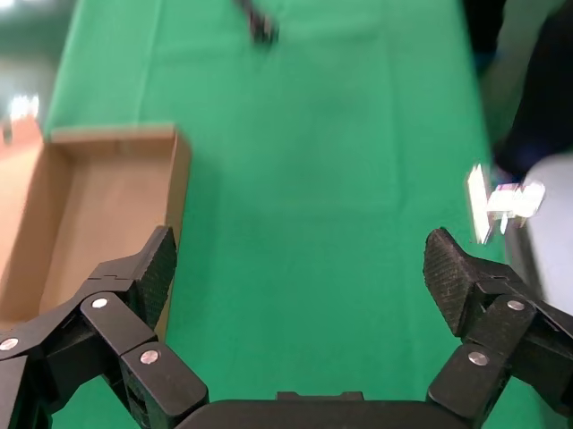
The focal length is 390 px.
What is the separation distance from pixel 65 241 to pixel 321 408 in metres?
0.492

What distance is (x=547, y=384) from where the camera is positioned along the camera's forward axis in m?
0.102

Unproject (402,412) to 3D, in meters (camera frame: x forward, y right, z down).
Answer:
(0.070, 0.021, 0.036)

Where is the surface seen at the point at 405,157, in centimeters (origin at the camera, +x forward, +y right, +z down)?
(45.3, 13.6, -6.5)

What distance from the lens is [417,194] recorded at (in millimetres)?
434

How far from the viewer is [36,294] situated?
44.5 cm

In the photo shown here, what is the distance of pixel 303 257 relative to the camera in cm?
42.7

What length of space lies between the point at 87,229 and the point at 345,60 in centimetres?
39.5

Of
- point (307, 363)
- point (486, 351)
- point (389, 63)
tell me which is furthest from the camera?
point (389, 63)

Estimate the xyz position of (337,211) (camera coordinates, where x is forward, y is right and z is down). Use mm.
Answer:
(441, 56, -4)

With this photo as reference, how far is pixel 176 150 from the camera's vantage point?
44.8 centimetres

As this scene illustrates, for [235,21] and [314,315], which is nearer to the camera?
[314,315]

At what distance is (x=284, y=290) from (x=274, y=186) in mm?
124

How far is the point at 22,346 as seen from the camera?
0.291ft

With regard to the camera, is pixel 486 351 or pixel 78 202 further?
pixel 78 202

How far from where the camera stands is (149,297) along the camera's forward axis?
4.94 inches

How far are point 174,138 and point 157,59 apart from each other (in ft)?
0.571

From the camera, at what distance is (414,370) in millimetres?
371

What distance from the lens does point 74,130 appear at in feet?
1.743

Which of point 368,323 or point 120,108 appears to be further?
point 120,108

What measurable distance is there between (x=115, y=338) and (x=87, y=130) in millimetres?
518

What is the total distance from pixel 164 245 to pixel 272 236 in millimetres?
301

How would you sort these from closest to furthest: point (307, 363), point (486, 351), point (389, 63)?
1. point (486, 351)
2. point (307, 363)
3. point (389, 63)
